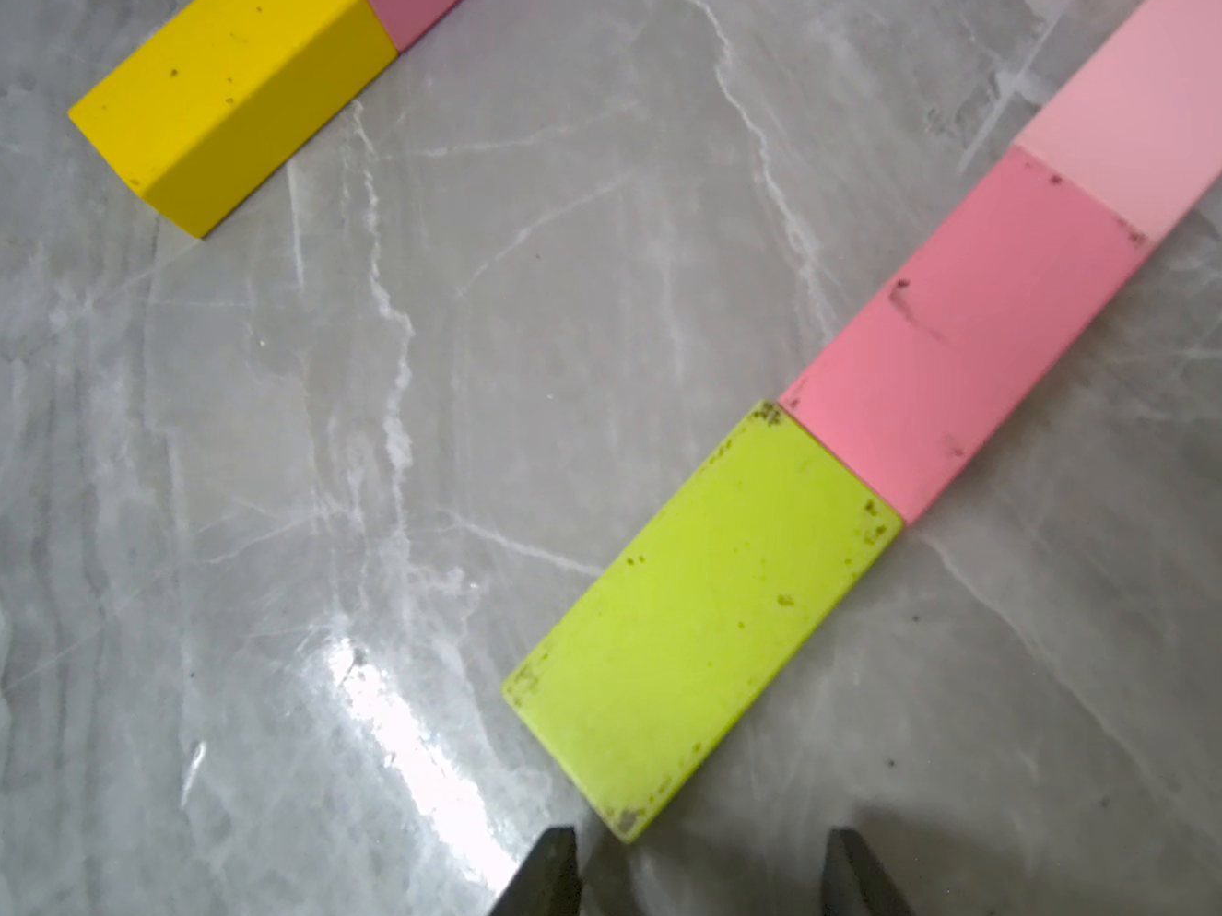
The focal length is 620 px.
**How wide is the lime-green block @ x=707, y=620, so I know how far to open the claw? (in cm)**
Best guess: 2.9 cm.

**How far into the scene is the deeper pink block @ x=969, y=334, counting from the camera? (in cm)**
The camera is 10.1 cm from the deeper pink block @ x=969, y=334.

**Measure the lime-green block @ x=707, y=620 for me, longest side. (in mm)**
I'd guess 60 mm.

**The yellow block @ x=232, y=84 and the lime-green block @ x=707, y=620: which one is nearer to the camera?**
It's the lime-green block.

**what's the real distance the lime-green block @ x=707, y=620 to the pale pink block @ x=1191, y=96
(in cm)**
I get 11.7 cm.

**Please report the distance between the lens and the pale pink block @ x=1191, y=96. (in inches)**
It's about 4.2 in away.

